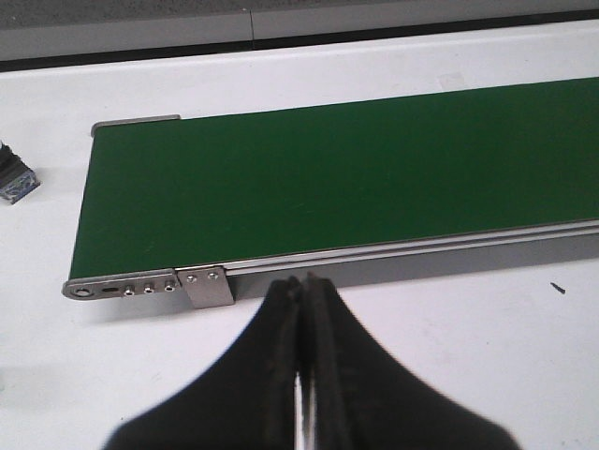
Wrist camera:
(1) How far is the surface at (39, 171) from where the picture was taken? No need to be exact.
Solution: 0.47 metres from the camera.
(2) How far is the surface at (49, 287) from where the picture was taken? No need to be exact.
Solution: 0.40 metres from the camera.
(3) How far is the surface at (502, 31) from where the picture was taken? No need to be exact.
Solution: 0.58 metres from the camera.
